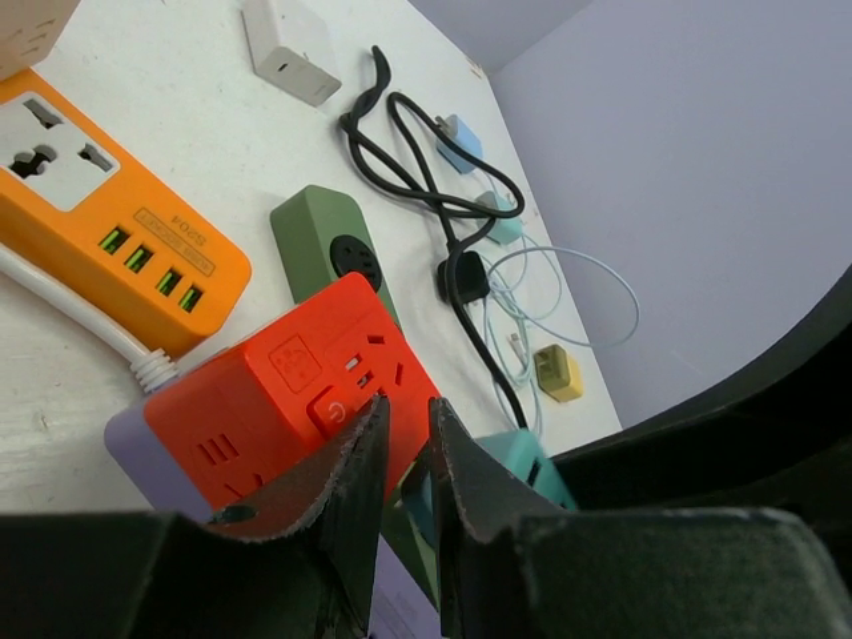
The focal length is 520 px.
For horizontal centring in the image, the lavender strip @ (x=141, y=446) has to move to the right.
the yellow charger is the destination; in depth from the camera, the lavender strip @ (x=141, y=446) goes farther
Moving the yellow charger over to the red cube socket requires a horizontal shift in the frame to the left.
Left/right direction to push the orange power strip @ (x=107, y=213) to the white adapter: right.
Vertical direction of the orange power strip @ (x=107, y=213) from the yellow charger in the frame: up
